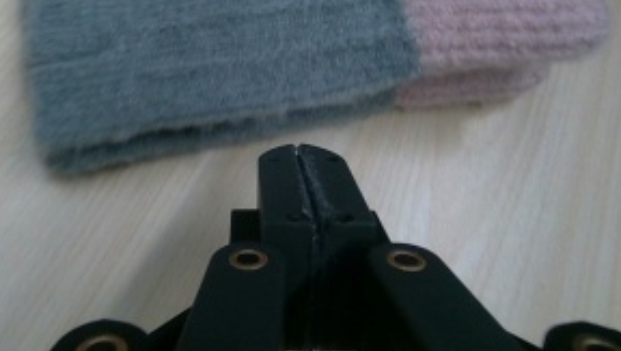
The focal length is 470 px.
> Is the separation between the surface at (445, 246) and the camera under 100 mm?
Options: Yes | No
No
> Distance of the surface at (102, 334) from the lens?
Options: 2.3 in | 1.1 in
2.3 in
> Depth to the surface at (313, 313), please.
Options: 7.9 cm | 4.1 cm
7.9 cm
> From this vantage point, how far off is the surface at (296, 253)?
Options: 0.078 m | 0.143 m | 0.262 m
0.078 m
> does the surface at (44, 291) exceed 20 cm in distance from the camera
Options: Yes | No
No
